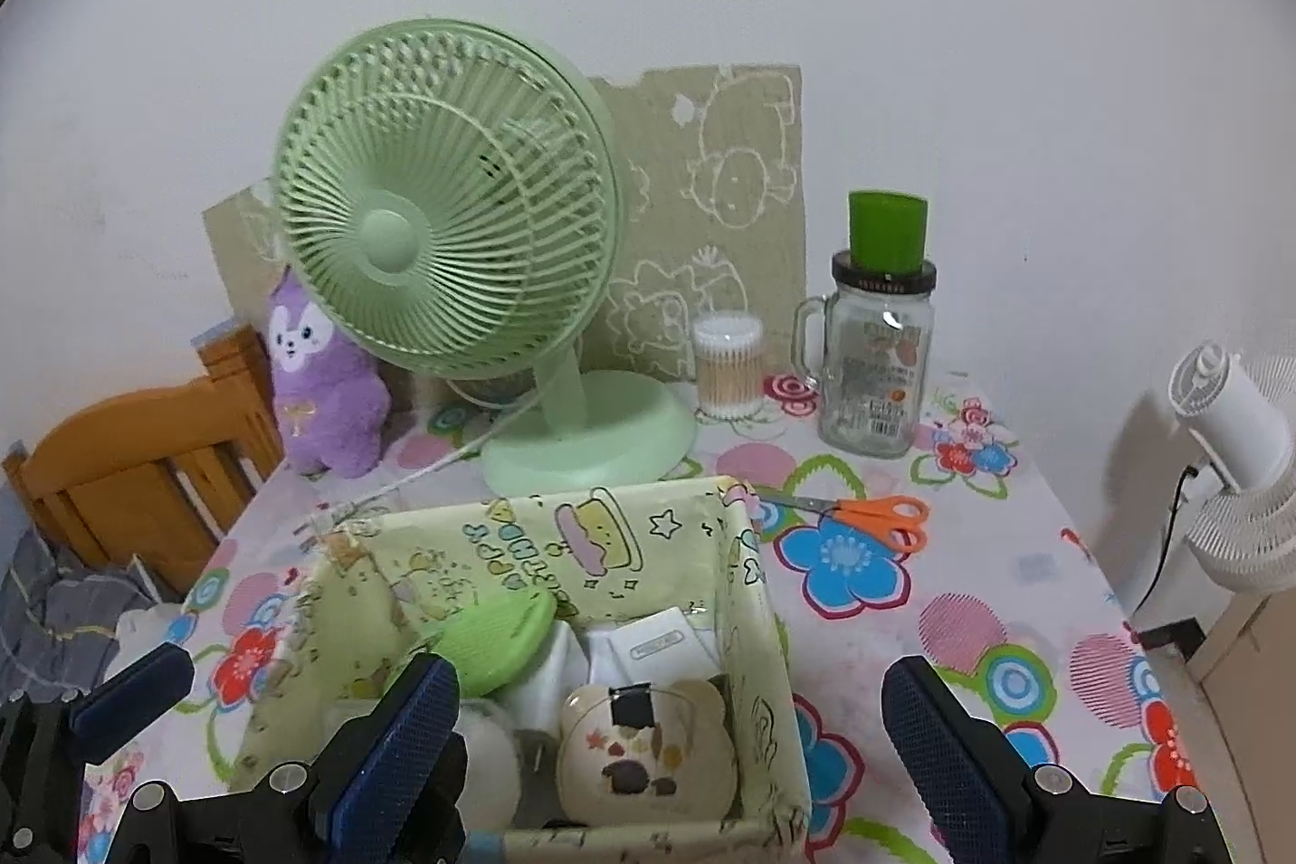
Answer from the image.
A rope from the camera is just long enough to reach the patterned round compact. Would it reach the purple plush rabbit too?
no
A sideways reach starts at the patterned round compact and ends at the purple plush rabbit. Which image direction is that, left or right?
left
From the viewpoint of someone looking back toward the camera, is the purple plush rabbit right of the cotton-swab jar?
yes
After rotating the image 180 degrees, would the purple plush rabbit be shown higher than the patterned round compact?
no
